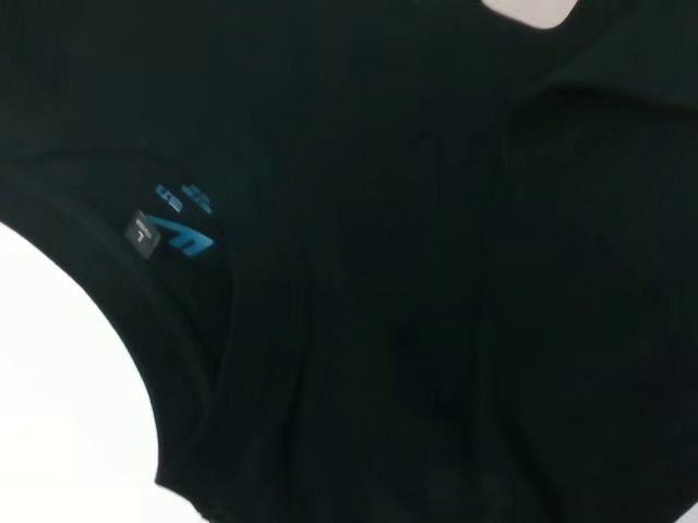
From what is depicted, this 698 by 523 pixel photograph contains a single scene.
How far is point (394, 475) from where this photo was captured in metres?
0.23

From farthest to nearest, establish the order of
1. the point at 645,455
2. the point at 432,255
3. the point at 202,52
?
1. the point at 202,52
2. the point at 432,255
3. the point at 645,455

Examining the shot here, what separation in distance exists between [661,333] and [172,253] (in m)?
0.18

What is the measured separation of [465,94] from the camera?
255mm

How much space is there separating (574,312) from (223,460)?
0.443 ft

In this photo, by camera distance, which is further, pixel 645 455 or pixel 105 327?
pixel 105 327

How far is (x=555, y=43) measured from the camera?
0.820 ft

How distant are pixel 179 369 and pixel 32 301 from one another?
3.21 inches

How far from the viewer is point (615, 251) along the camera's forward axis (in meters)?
0.22

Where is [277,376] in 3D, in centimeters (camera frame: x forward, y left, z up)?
(24.6, 2.9, -4.2)

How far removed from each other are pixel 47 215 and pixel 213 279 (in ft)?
0.29

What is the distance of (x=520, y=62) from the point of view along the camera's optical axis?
0.25 meters

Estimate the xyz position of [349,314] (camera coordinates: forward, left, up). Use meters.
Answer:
(0.245, 0.002, -0.019)

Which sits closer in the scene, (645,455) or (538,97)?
(645,455)

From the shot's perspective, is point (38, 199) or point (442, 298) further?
point (38, 199)

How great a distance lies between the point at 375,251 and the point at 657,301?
9.7 centimetres

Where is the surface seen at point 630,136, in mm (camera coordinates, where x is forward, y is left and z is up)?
(233, -96, 44)

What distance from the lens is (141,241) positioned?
280 millimetres

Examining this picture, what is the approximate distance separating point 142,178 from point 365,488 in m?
0.16

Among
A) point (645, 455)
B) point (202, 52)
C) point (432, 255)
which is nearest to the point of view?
point (645, 455)

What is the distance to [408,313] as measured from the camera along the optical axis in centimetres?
23.9

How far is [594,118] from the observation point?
238mm

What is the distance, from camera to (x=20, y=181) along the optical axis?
30.7 centimetres
